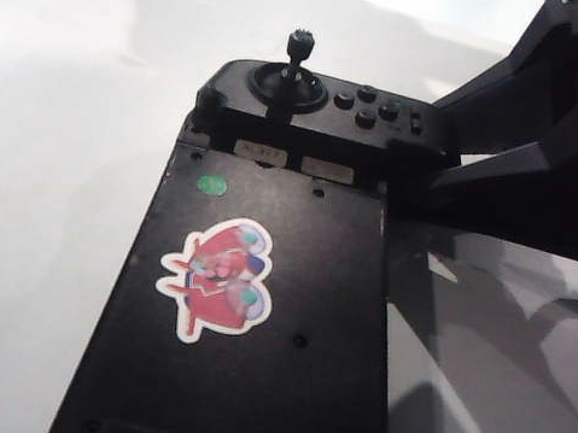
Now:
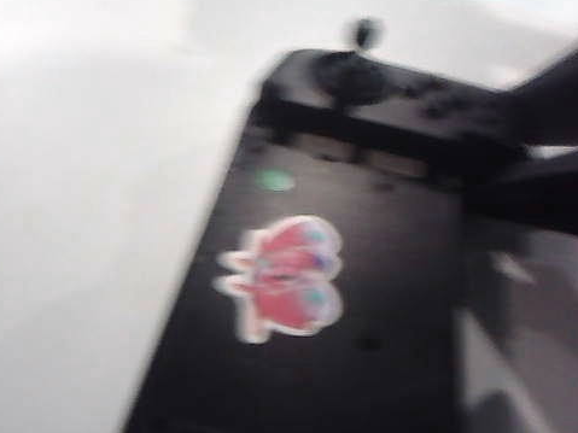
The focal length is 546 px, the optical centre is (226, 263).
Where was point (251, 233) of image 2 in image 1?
[186, 235]
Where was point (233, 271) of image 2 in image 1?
[167, 273]
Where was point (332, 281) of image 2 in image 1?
[263, 281]
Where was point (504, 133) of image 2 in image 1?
[426, 141]
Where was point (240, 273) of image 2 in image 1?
[174, 274]
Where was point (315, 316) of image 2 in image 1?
[246, 315]
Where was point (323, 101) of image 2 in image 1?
[258, 110]
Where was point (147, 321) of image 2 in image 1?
[86, 324]
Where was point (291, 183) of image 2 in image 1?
[226, 188]
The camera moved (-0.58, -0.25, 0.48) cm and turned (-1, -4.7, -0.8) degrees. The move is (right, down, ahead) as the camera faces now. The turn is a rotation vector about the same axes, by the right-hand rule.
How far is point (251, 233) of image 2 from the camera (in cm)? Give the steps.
In image 1: (186, 235)
Lens distortion: small
Without the rotation = (186, 235) rotated by (1, 4.7, 0.8) degrees = (231, 225)
Parallax in x = 231 - 251 = -20 px
Pixels from centre = 231 - 226 = 5 px
Depth = (focal length · move right - pixels from centre · move ahead) / parallax = (546 · (-0.58) - 5 · 0.48) / (-20) = (-316.68 - 2.4) / (-20) = -319.08 / (-20) = 16.0 cm
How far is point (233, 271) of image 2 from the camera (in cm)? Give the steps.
In image 1: (167, 273)
Lens distortion: small
Without the rotation = (167, 273) rotated by (1, 4.7, 0.8) degrees = (212, 263)
Parallax in x = 212 - 233 = -21 px
Pixels from centre = 212 - 226 = -14 px
Depth = (focal length · move right - pixels from centre · move ahead) / parallax = (546 · (-0.58) - (-14) · 0.48) / (-21) = (-316.68 - (-6.72)) / (-21) = -309.96 / (-21) = 14.8 cm
